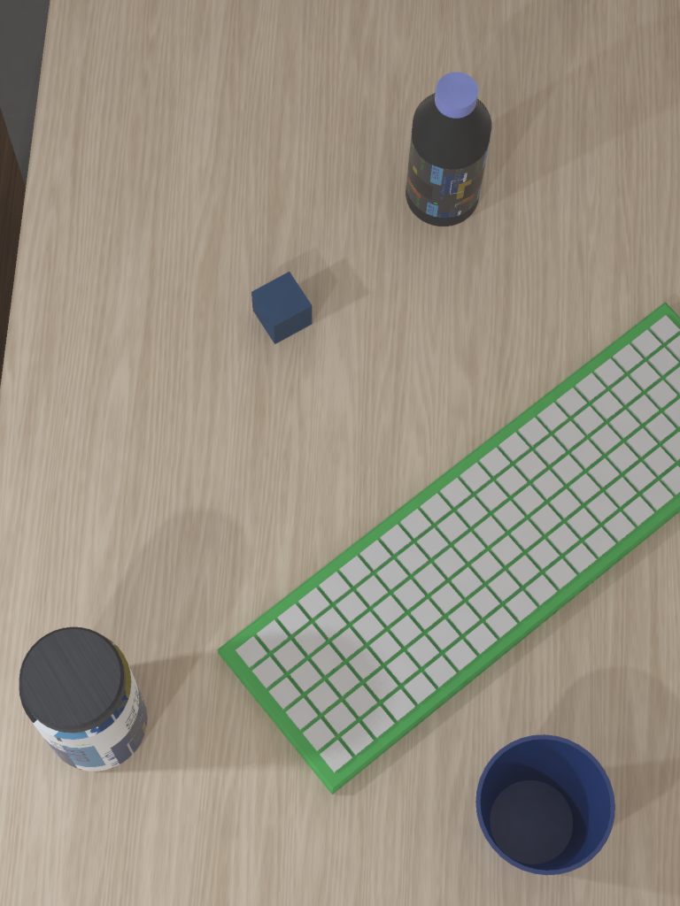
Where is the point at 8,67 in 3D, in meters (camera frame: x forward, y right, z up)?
(2.309, -0.434, 0.505)

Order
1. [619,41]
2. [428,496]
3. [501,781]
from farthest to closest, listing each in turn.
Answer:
[619,41], [428,496], [501,781]

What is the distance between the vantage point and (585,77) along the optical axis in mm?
1432

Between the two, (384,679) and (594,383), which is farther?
(594,383)

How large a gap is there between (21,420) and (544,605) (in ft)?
1.353

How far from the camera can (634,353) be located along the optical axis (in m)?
1.330

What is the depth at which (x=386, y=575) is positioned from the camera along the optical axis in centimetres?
126.7

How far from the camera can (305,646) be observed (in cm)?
124.9

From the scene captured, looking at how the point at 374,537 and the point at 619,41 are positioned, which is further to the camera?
the point at 619,41

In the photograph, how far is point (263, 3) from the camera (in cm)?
145.3

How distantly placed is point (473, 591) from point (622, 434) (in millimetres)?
165

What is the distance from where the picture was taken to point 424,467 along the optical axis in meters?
1.314

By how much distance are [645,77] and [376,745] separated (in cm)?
59.2

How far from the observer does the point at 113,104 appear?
1.418 m

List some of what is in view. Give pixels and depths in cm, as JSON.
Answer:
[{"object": "cup", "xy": [545, 804], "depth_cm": 122.5}, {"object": "keyboard", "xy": [473, 560], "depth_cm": 127.5}]

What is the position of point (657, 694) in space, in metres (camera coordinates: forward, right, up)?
(1.257, 0.226, -0.173)

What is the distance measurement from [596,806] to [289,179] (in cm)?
54.6

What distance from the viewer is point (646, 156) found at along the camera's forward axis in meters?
1.408
